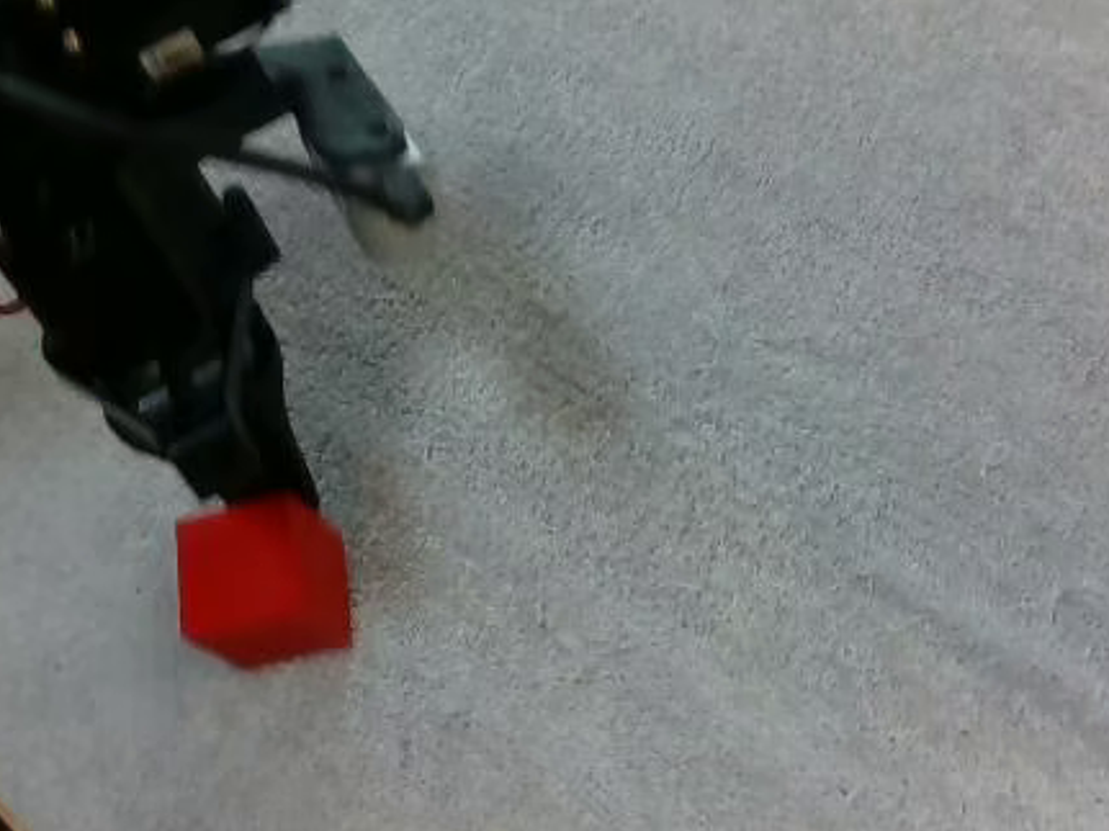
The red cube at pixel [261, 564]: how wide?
5.4 cm
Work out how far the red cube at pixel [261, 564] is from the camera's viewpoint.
46.8 cm
